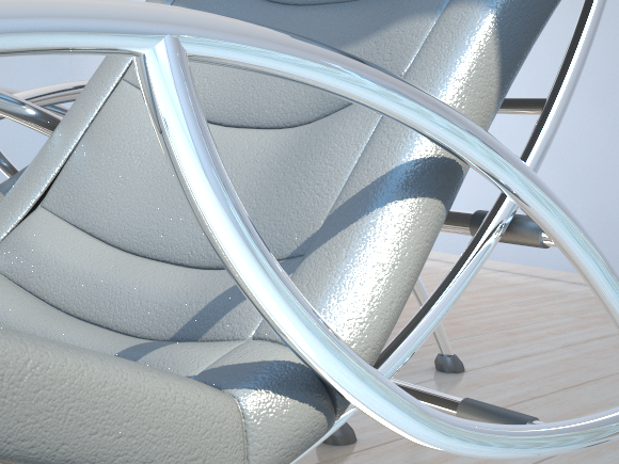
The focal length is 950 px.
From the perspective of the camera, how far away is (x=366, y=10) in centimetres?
108

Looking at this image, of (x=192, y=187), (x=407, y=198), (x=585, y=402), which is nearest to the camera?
(x=192, y=187)

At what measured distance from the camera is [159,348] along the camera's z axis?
2.79 ft

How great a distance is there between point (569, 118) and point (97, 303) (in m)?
3.13

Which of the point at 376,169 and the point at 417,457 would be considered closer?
the point at 376,169

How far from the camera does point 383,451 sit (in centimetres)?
177

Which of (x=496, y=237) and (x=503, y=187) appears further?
(x=496, y=237)

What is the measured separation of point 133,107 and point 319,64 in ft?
2.08

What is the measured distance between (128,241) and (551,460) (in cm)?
100

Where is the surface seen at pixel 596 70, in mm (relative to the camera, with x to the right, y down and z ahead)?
(1148, -646, 3733)

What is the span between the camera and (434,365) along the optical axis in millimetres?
2429

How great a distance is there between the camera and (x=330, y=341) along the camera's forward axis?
69 centimetres

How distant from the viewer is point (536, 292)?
3.59m

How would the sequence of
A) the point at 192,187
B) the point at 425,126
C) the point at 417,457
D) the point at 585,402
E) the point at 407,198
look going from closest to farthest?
the point at 192,187, the point at 425,126, the point at 407,198, the point at 417,457, the point at 585,402

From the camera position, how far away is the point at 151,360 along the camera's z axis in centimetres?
84

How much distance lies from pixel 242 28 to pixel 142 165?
58 cm

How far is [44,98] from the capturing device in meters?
1.57

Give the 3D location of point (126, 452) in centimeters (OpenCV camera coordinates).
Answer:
(-12, 15, 63)

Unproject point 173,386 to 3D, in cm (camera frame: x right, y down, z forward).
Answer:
(-9, 11, 66)

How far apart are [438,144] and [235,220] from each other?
0.23 meters

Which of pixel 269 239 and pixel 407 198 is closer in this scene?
pixel 407 198

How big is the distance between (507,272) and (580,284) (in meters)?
0.36

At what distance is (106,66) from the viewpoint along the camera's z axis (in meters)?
1.32
